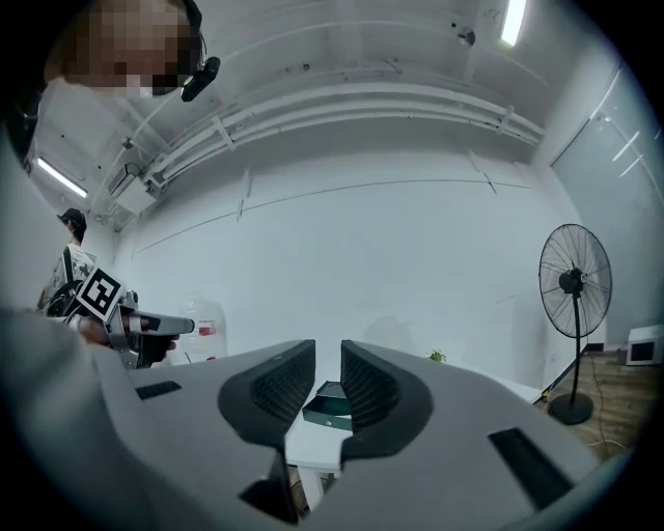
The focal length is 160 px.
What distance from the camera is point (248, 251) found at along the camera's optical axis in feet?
4.046

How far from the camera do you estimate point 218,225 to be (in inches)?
54.53

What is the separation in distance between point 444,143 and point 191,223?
10.530ft

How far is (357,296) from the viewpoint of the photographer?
101.0cm

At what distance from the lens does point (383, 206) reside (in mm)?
1196

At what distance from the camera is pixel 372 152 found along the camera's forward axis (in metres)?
1.418

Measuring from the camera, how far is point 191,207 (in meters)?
1.581

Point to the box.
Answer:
(329, 406)

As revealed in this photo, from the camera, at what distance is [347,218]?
1202 millimetres

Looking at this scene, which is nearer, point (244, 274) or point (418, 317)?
point (418, 317)

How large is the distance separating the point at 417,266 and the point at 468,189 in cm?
105.4

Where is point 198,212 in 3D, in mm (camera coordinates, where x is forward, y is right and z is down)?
(1519, -1595, -613)

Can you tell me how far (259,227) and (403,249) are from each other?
3.879 ft

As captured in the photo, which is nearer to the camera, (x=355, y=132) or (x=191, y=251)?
(x=191, y=251)

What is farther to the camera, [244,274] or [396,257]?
[244,274]

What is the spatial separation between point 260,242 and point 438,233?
142.7 centimetres

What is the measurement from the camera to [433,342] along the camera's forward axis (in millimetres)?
845

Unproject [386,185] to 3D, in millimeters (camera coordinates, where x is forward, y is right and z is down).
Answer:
(1261, 492, -687)
